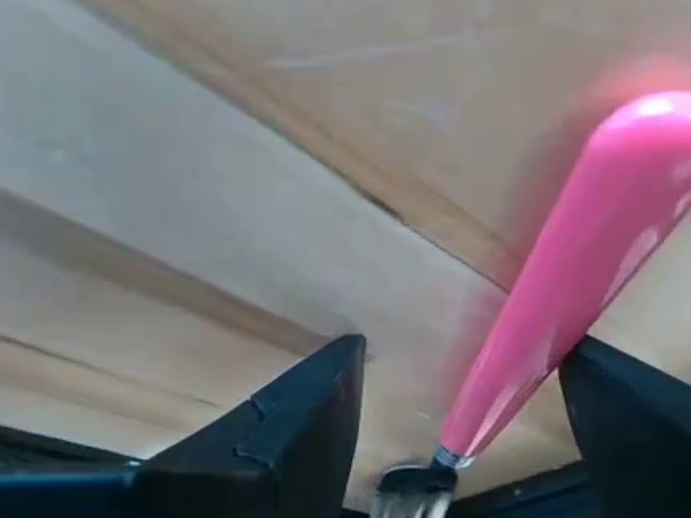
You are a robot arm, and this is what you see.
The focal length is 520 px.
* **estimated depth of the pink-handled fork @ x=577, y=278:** 81 mm
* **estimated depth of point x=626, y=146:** 66 mm
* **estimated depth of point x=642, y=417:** 69 mm
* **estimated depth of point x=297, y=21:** 64 mm
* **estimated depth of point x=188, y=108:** 75 mm
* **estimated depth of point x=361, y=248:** 92 mm
